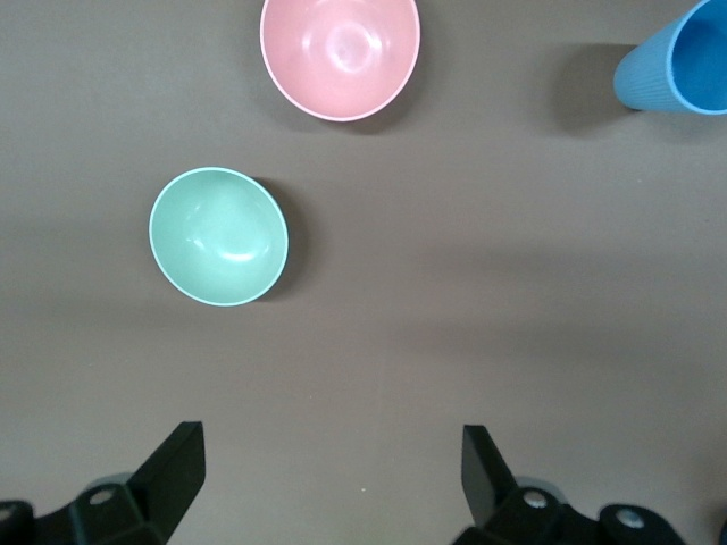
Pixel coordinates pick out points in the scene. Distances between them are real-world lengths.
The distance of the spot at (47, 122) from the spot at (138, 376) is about 0.294 metres.
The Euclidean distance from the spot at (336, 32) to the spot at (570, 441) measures 0.514 metres.
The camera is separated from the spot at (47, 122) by 0.448 metres.
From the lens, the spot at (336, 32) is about 0.402 metres away.
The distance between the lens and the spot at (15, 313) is 0.507 metres.
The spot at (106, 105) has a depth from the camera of 0.441 metres.
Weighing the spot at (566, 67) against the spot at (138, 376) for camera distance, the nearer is the spot at (566, 67).
